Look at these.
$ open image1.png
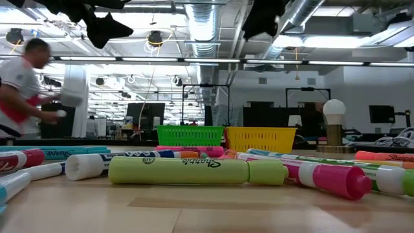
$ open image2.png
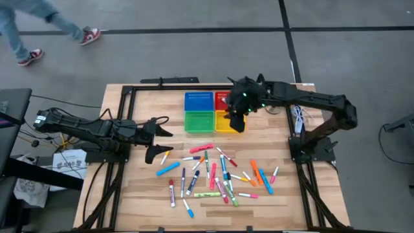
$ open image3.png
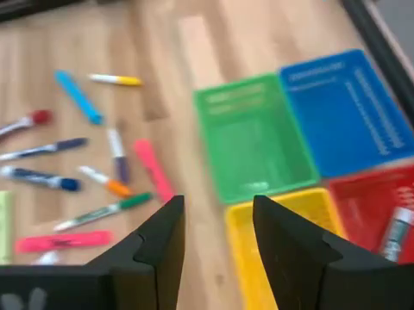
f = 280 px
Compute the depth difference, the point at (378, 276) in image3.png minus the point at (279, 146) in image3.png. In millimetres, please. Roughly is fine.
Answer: -345 mm
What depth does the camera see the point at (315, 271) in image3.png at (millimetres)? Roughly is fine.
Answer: 64 mm
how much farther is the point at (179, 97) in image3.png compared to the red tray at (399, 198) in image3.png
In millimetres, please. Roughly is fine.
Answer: 77 mm
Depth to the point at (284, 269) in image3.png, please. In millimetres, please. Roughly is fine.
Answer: 79 mm
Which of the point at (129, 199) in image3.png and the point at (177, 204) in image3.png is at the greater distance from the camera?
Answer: the point at (129, 199) in image3.png
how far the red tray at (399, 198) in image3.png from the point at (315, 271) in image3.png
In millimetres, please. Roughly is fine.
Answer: 359 mm
